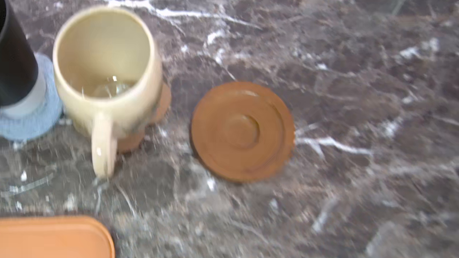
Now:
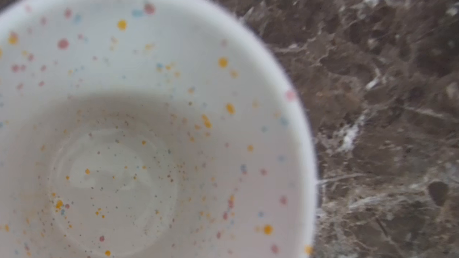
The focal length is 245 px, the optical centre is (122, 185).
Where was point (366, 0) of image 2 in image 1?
[402, 54]
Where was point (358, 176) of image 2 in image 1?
[398, 153]
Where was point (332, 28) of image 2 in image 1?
[378, 66]
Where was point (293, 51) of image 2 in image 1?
[351, 76]
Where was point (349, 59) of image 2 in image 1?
[390, 84]
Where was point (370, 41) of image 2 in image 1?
[406, 76]
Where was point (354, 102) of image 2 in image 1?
[394, 109]
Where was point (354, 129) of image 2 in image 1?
[395, 124]
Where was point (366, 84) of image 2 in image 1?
[403, 100]
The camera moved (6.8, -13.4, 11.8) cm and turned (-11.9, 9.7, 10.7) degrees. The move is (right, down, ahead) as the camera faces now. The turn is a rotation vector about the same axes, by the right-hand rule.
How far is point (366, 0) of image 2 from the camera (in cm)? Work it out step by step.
Same point in image 1: (402, 54)
Lens distortion: small, but non-square pixels can throw off triangulation
Depth ≈ 16.7 cm
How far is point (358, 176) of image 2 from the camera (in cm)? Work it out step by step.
Same point in image 1: (398, 153)
Lens distortion: small
With the camera's turn undone = (398, 153) rotated by (11.9, -9.7, -10.7) degrees = (319, 65)
Disparity in y = 65 - 176 = -111 px
Pixels from centre = 65 - 185 = -120 px
Depth = (focal length * move down - pixels from centre * move ahead) / disparity = (245 * (-13.4) - (-120) * 11.8) / (-111) = (-3283 - (-1416)) / (-111) = -1867 / (-111) = 16.8 cm
